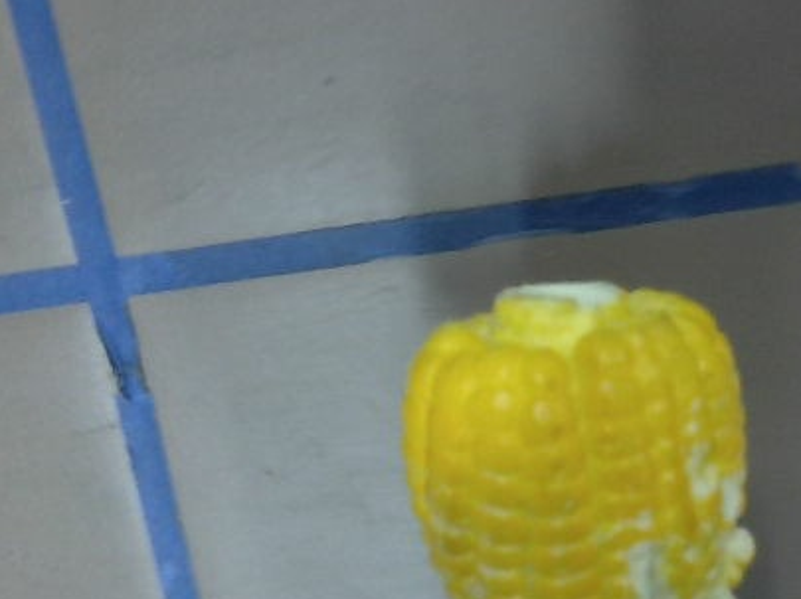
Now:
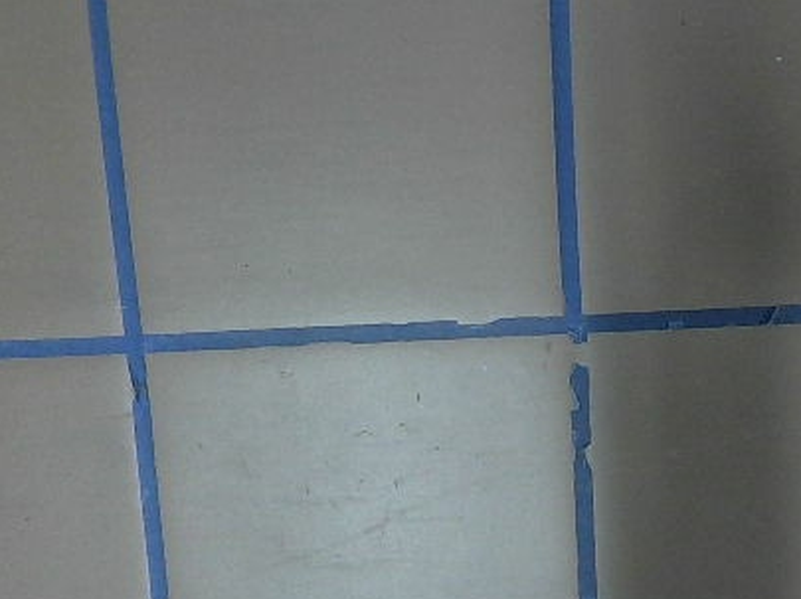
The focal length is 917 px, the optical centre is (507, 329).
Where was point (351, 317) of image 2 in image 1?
[567, 176]
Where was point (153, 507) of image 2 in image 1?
[189, 596]
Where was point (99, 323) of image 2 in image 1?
[18, 242]
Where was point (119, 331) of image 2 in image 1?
[65, 255]
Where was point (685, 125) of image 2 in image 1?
out of view
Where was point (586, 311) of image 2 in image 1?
out of view
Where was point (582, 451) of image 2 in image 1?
out of view
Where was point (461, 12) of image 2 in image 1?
out of view
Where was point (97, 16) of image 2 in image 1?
out of view
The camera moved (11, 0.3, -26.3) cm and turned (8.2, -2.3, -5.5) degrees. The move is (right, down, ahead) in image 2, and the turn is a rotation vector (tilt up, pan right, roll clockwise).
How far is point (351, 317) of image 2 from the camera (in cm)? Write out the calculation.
In image 1: (567, 176)
Lens distortion: small
Corrected for the turn = (567, 176) rotated by (-8.2, 2.3, 5.5) degrees = (611, 316)
Disparity in x = 611 - 351 = 260 px
Pixels from centre = 611 - 507 = 104 px
Depth = (focal length * move right - pixels from centre * move ahead) / disparity = (917 * 11 - 104 * (-26.3)) / 260 = (10087 - (-2735.2)) / 260 = 12822.2 / 260 = 49.3 cm
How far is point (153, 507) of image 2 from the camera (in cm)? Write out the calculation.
In image 1: (189, 596)
Lens distortion: small
Corrected for the turn = (189, 596) rotated by (-8.2, 2.3, 5.5) degrees = (183, 708)
Disparity in y = 708 - 507 = 201 px
Pixels from centre = 708 - 329 = 379 px
Depth = (focal length * move down - pixels from centre * move ahead) / disparity = (917 * 0.3 - 379 * (-26.3)) / 201 = (275.1 - (-9967.7)) / 201 = 10242.8 / 201 = 51.0 cm
